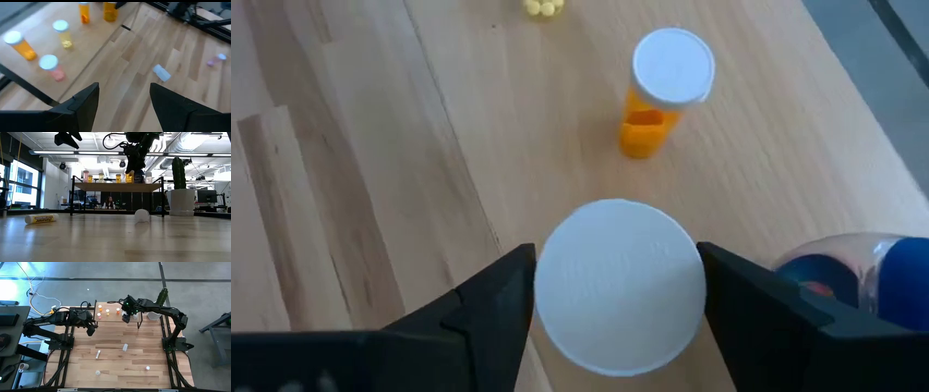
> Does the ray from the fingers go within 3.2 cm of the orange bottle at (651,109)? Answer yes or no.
no
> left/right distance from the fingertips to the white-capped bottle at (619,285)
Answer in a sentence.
Centering the tool tip on the white-capped bottle at (619,285) calls for a sideways translation of 0.2 cm left.
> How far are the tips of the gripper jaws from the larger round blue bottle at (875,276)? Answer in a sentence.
From the fingertips, the distance to the larger round blue bottle at (875,276) comes to 6.7 cm.
